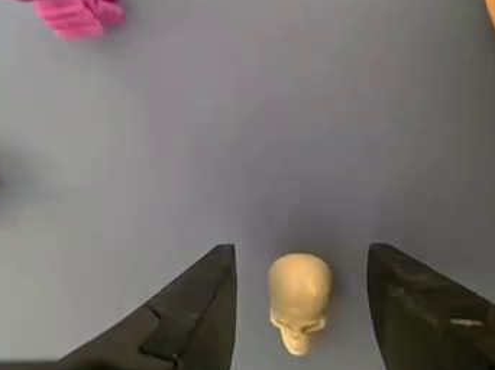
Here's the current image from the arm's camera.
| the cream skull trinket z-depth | 0.105 metres. |
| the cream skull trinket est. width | 0.014 metres. |
